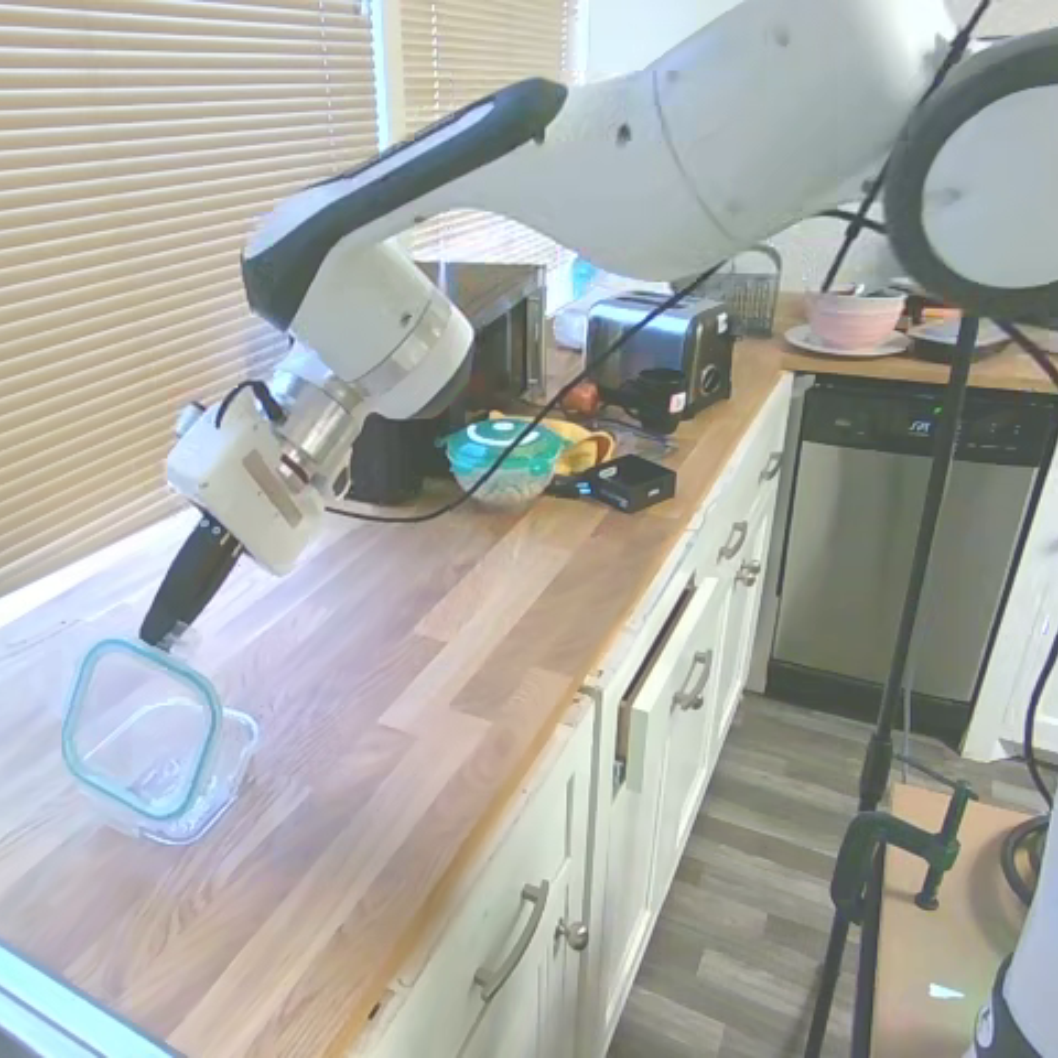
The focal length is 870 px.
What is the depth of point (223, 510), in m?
0.628
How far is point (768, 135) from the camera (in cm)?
40.0
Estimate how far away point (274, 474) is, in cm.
67.2
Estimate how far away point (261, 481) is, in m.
0.655
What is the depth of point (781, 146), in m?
0.400
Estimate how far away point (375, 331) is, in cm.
58.6
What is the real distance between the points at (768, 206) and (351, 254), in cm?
24.7
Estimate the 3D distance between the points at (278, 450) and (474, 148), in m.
0.272
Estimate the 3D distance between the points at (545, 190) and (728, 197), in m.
0.093
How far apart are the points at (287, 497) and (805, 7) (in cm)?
47.1
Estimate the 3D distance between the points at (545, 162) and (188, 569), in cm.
38.2
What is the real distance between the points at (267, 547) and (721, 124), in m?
0.451
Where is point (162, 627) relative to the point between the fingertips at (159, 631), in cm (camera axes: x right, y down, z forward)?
0.4, -0.4, -0.9
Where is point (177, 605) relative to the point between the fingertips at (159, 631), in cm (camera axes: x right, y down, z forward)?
1.6, -2.1, -0.9
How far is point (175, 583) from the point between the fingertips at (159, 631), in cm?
4.0
